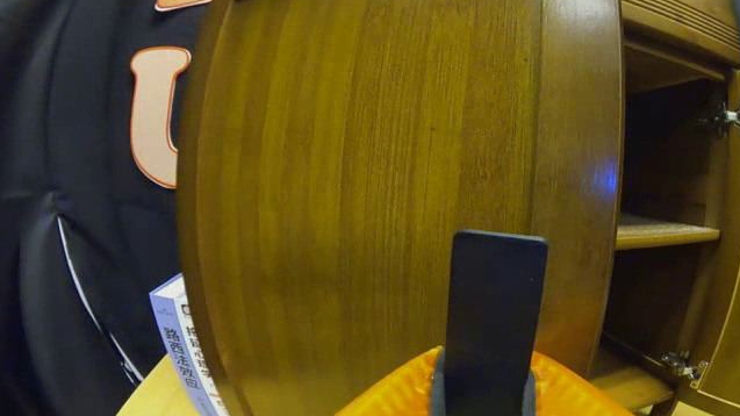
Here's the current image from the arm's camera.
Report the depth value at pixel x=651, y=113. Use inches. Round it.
~16 inches.

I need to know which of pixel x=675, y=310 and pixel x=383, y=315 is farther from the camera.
Pixel x=675, y=310.

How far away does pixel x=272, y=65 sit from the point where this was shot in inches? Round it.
~8 inches.

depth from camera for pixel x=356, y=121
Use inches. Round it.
~7 inches.

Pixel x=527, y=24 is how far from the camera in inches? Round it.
~5 inches.

